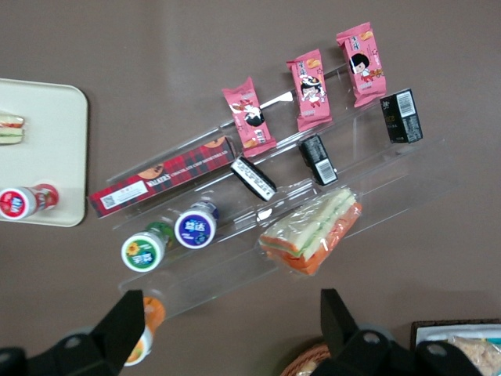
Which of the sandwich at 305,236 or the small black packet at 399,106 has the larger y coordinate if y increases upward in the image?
the small black packet
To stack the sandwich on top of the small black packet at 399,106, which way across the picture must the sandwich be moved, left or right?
right
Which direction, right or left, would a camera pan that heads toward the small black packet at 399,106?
right
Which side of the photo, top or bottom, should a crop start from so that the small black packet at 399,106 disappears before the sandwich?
top
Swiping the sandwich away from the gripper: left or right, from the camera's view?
right
